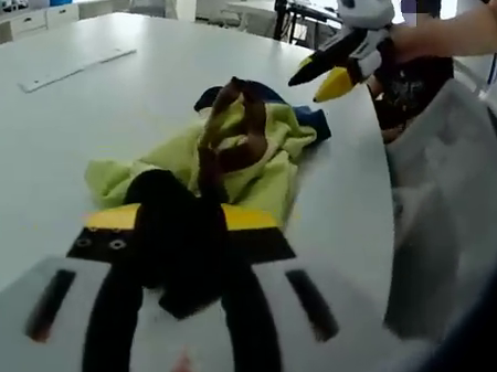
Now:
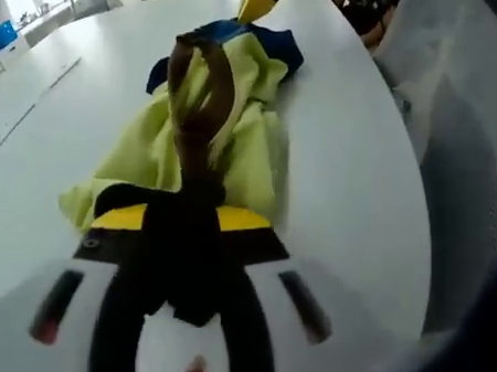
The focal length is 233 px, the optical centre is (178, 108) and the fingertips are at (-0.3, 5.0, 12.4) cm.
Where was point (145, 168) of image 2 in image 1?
[183, 169]
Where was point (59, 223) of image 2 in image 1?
[77, 188]
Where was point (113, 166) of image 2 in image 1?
[159, 157]
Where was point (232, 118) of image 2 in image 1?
[265, 158]
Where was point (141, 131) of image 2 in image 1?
[189, 141]
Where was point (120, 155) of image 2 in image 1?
[167, 151]
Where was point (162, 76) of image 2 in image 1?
[210, 102]
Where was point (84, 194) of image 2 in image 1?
[120, 169]
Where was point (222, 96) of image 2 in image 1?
[256, 141]
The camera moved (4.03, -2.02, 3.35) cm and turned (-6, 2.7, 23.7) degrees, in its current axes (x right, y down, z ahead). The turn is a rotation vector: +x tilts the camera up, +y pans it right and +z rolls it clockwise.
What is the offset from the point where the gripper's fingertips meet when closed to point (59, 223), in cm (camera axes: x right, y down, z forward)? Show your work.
Same point in image 1: (77, 188)
Lens distortion: too large to triangulate
Depth by eye ≈ 18.2 cm
Right of the camera ≈ -11.4 cm
Down from the camera ≈ 11.1 cm
From the fingertips = (right, down, depth) − fingertips = (-11.4, 11.1, 18.2) − (-0.3, 5.0, 12.4) = (-11.1, 6.1, 5.8) cm
Is that point where the fingertips would close? no
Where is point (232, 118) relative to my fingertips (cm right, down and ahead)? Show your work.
Same point in image 1: (265, 158)
Lens distortion: too large to triangulate
Depth by eye ≈ 16.5 cm
Right of the camera = (x − centre x) × depth ÷ focal length = (232 − 178) × 16.5 ÷ 233 = 3.8 cm
Down from the camera = (y − centre y) × depth ÷ focal length = (118 − 108) × 16.5 ÷ 233 = 0.7 cm
From the fingertips = (right, down, depth) − fingertips = (3.8, 0.7, 16.5) − (-0.3, 5.0, 12.4) = (4.1, -4.3, 4.1) cm
Is that point where the fingertips would close? no
